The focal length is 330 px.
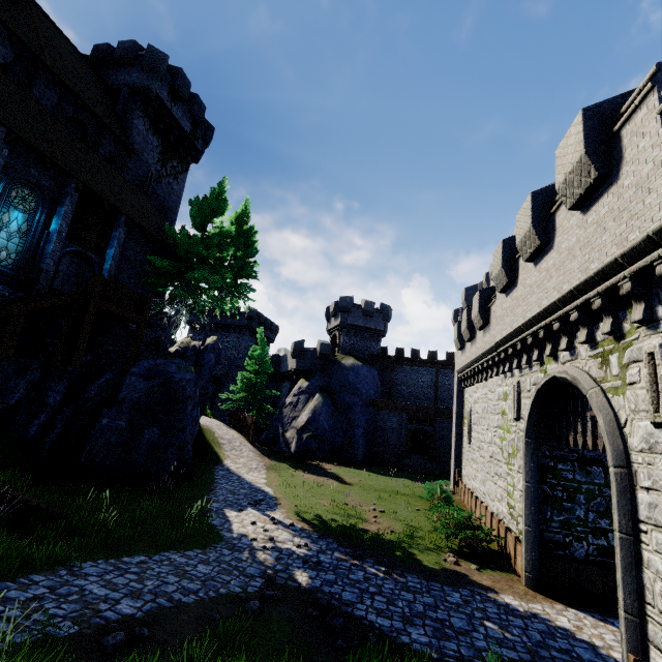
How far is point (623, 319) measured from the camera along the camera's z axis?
23.5 ft

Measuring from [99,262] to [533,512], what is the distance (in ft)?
73.5

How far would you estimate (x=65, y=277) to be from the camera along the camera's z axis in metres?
24.3

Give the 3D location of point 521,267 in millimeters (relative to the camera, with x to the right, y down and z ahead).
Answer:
(7058, -2353, 12242)

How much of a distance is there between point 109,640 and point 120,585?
2.18 m

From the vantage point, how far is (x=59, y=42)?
19.7 m

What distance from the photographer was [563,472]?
1116 centimetres

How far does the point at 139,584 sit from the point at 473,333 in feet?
60.0

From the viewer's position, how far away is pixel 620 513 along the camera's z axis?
6512 millimetres

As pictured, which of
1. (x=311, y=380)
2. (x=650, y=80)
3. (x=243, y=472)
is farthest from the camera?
(x=311, y=380)

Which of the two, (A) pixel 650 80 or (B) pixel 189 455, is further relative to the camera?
(B) pixel 189 455

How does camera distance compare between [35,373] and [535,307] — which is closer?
[535,307]

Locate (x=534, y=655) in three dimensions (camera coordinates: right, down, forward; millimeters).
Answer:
(4543, 7248, 7398)

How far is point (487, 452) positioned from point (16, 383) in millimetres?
20701

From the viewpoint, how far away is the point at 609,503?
10.7 metres

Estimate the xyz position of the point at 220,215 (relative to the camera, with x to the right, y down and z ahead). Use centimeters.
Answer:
(-734, -768, 2205)

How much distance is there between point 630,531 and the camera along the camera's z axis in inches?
250

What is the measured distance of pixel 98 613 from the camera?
5.84 meters

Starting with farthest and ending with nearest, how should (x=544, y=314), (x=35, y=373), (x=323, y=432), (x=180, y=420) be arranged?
(x=323, y=432) → (x=180, y=420) → (x=35, y=373) → (x=544, y=314)

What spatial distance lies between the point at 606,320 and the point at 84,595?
1225 cm

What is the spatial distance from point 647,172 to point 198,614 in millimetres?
12058

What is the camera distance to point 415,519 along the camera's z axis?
16031mm
